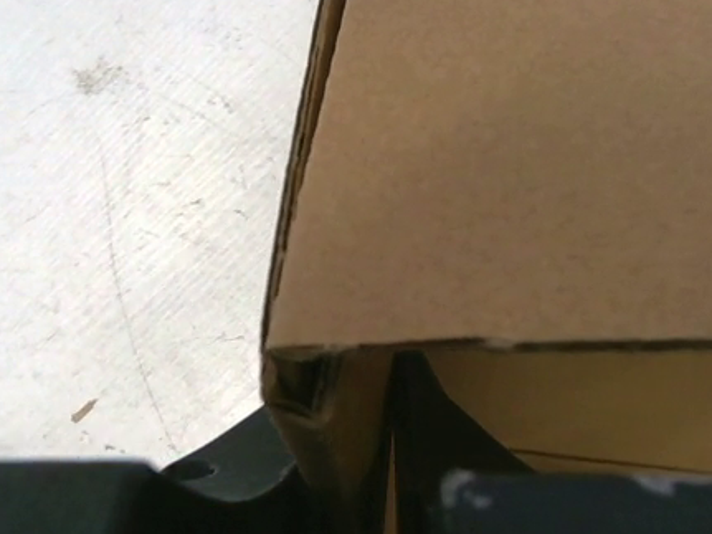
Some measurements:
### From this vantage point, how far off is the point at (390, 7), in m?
About 0.07 m.

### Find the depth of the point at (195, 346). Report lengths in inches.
Looks like 10 in.

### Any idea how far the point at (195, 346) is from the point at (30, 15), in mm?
About 151 mm, straight-line.

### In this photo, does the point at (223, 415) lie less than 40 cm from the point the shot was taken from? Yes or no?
yes

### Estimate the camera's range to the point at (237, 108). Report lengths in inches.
Estimated at 10 in.

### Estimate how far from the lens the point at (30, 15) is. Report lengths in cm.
The camera is 27 cm from the point at (30, 15).

